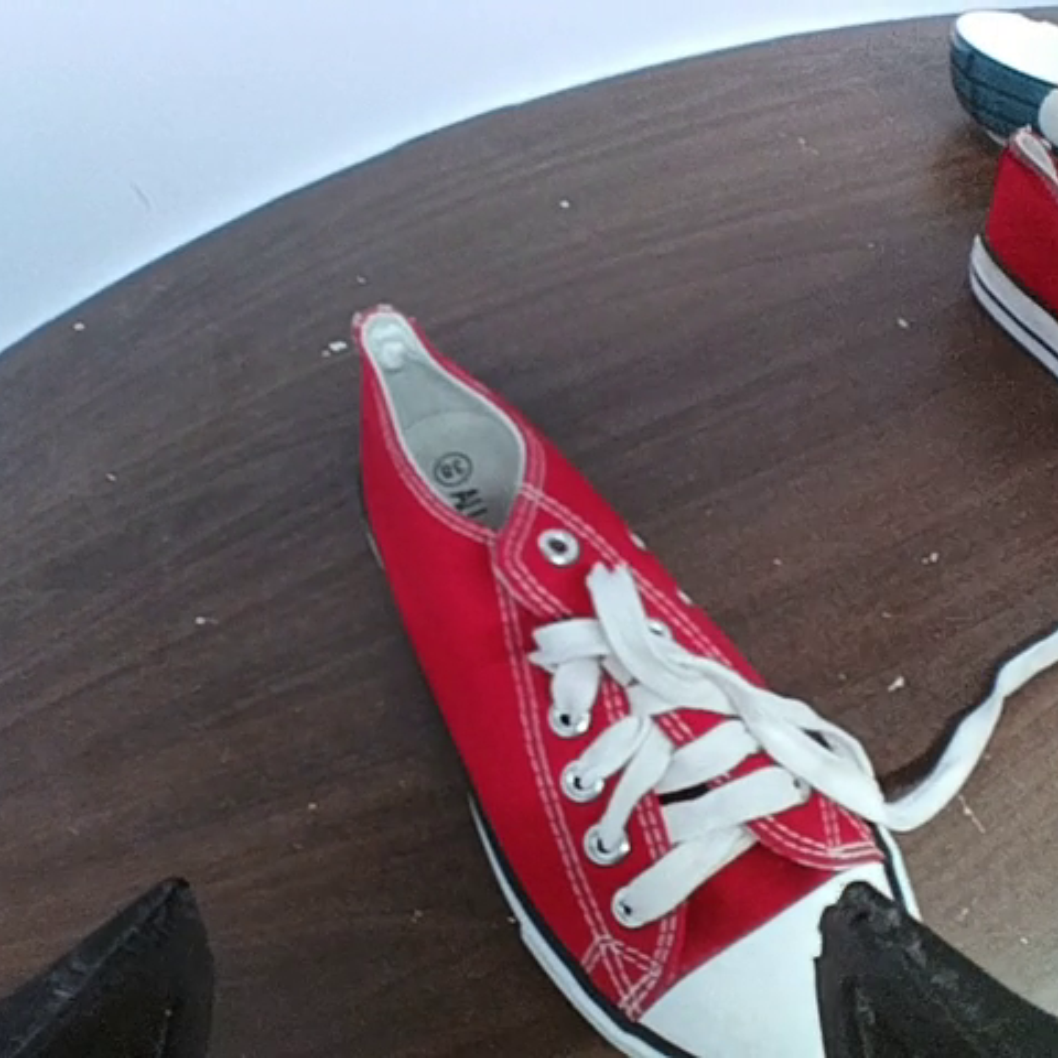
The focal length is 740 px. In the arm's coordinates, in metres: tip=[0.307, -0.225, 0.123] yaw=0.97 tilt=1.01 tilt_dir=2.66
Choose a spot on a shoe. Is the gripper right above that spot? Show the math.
Shoe: at (675, 816)
Spot straight below the gripper: (578, 952)
Offset right in the image ~ 0.024 m
Offset up in the image ~ 0.030 m
Image right, in the arm's axes = (cos(yaw), sin(yaw)) = (cos(0.97), sin(0.97)) = (0.565, 0.825)
Image up, in the arm's axes = (-sin(yaw), cos(yaw)) = (-0.825, 0.565)
Move = offset right * image right + offset up * image up = 0.024 * (0.565, 0.825) + 0.030 * (-0.825, 0.565) = (-0.011, 0.037) m
Target = tip + move = (0.307, -0.225) + (-0.011, 0.037) = (0.296, -0.188) m
Distance to move = sqrt((-0.011)**2 + 0.037**2) = 0.039 m
Lined up (within 0.02 m)? 0.039 >= 0.02, so no
